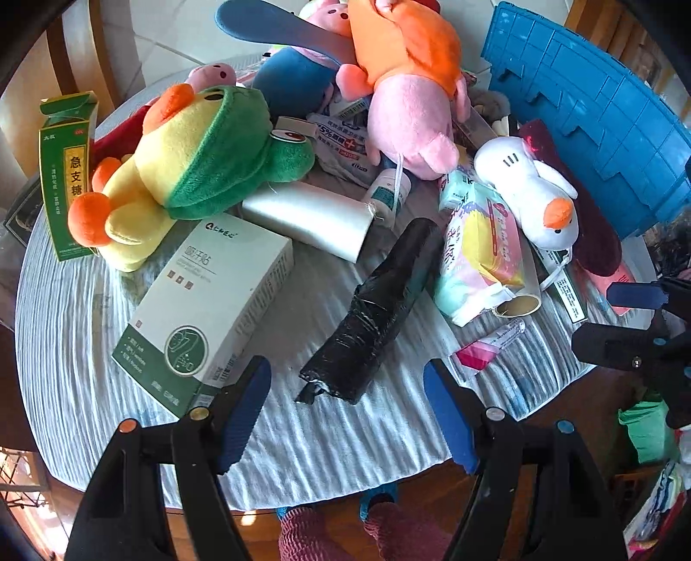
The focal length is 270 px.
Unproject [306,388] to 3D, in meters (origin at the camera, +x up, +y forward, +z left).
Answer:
(-0.058, 0.152, 0.023)

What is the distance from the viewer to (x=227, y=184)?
0.462 ft

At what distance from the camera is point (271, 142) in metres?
0.15

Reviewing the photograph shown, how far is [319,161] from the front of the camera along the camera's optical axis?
0.24 meters

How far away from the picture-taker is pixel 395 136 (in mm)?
169

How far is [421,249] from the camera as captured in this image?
183 millimetres

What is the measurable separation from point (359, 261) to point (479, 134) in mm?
215

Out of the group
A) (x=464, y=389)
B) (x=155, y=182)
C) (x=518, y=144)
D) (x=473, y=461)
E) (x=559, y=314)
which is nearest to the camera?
(x=473, y=461)

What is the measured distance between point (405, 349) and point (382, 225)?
108mm

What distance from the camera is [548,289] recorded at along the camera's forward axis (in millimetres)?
214

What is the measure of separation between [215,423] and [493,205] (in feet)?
0.65

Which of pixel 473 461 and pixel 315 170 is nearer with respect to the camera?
pixel 473 461

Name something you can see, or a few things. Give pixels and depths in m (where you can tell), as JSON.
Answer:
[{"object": "green carton", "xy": [64, 172]}, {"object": "blue crate", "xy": [595, 116]}, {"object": "round table", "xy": [64, 345]}, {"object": "white roll", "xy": [311, 220], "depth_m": 0.183}, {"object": "green hood", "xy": [229, 152], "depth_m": 0.132}, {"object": "white-green box", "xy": [207, 306], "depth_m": 0.149}]

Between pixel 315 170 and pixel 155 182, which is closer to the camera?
pixel 155 182

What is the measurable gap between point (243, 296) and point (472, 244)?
0.468ft

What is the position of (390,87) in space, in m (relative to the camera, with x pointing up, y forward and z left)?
(0.152, 0.152, -0.034)

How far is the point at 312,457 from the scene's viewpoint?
0.506 feet

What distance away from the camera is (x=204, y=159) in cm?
12.4
